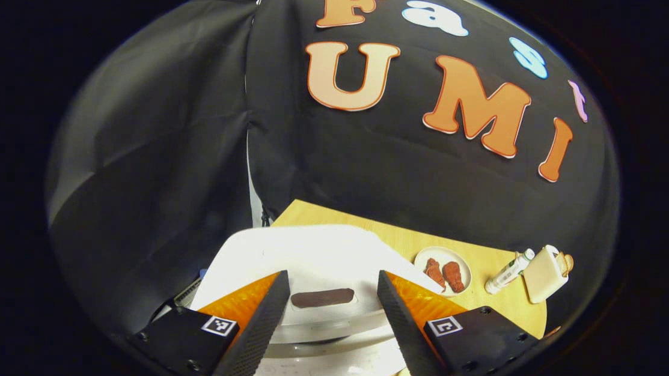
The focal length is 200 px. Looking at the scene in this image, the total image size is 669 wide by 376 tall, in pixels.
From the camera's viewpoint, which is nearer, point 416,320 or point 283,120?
point 416,320

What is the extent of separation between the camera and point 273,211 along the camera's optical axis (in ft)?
3.311

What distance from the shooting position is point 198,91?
0.448m

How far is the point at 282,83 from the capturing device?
2.026 ft

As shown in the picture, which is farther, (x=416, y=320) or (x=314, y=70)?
(x=314, y=70)

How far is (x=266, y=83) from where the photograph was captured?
62.4 centimetres

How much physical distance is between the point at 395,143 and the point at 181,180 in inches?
29.07

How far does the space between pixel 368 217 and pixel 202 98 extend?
0.836 meters

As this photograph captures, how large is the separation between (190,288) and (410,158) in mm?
1103

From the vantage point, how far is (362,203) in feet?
2.504

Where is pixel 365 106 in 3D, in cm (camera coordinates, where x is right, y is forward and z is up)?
(10.0, 56.4, 29.9)

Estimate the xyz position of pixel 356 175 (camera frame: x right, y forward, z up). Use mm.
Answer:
(81, 712, 55)

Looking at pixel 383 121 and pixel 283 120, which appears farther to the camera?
pixel 283 120

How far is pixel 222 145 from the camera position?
0.646m

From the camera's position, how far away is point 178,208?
1.671ft

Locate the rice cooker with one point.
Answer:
[308,262]

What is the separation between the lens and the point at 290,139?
0.745m

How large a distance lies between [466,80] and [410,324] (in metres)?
0.657
